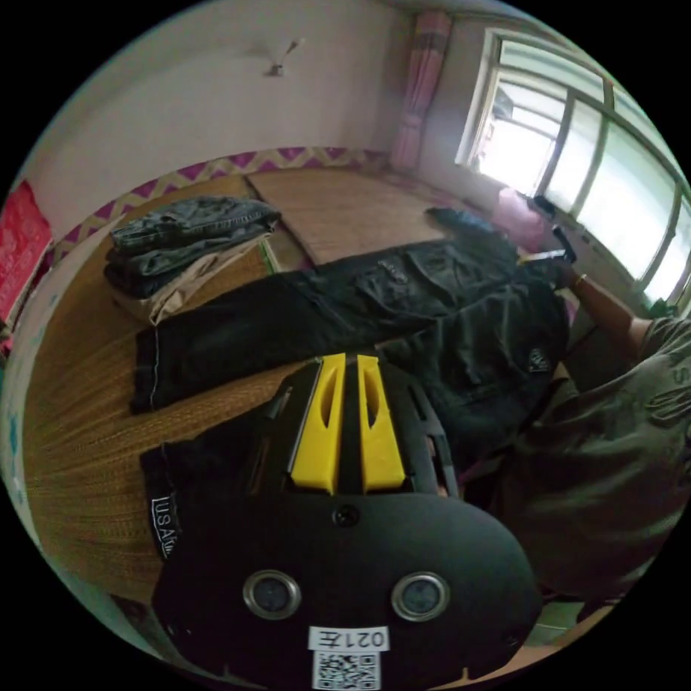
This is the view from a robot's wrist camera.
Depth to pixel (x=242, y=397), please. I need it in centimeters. Roughly 29.6cm.
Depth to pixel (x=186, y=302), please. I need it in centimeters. Roughly 39.8cm.
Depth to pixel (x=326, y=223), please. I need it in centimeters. Roughly 72.7cm.
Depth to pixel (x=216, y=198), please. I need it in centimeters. Roughly 50.4cm.
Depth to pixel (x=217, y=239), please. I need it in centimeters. Roughly 44.5cm.
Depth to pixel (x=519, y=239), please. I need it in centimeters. Roughly 107.4cm.
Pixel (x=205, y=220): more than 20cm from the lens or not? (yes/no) yes
